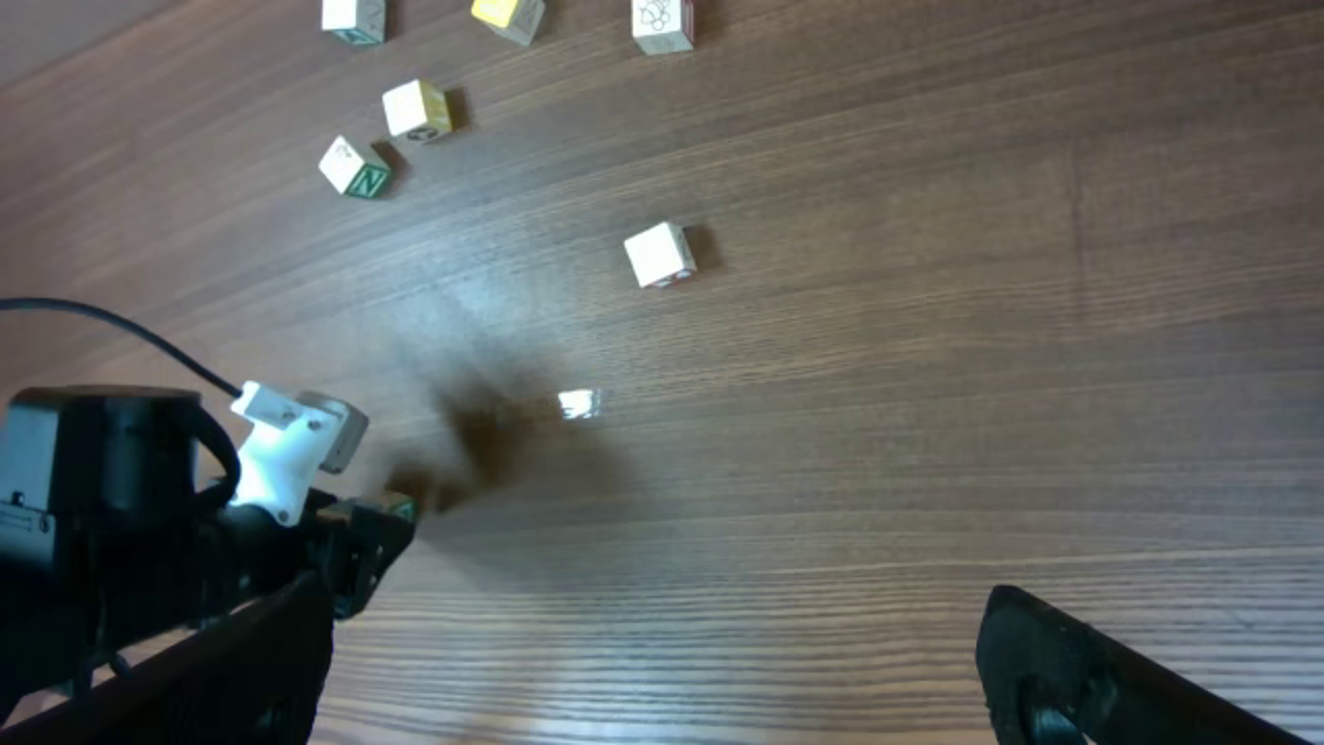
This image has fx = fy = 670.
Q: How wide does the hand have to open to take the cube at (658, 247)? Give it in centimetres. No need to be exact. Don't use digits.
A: Three centimetres.
